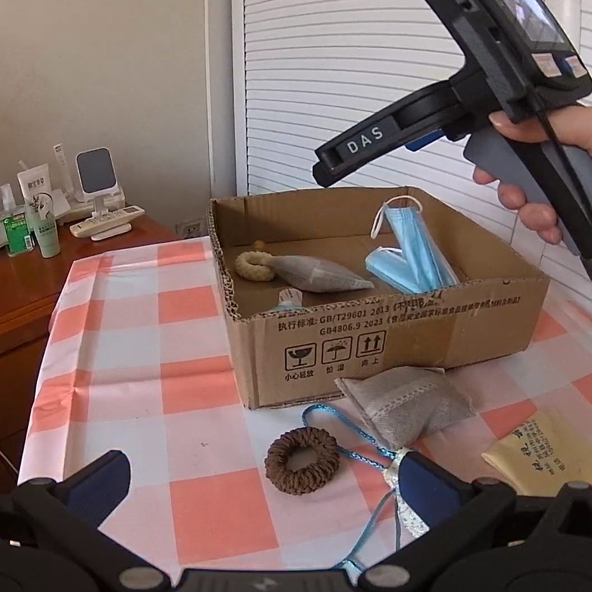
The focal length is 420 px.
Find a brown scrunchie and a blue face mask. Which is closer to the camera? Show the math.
Brown scrunchie: at (301, 482), depth ≈ 23.0 cm
Blue face mask: at (414, 266), depth ≈ 33.8 cm
Compare the depths: 23.0 < 33.8
Closer to the camera: brown scrunchie
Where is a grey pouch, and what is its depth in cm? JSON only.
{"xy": [404, 403], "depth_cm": 25.6}
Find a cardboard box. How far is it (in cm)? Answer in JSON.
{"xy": [289, 357], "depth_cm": 26.2}
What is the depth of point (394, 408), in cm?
25.4
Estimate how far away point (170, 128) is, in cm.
89.7
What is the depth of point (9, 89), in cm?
61.4
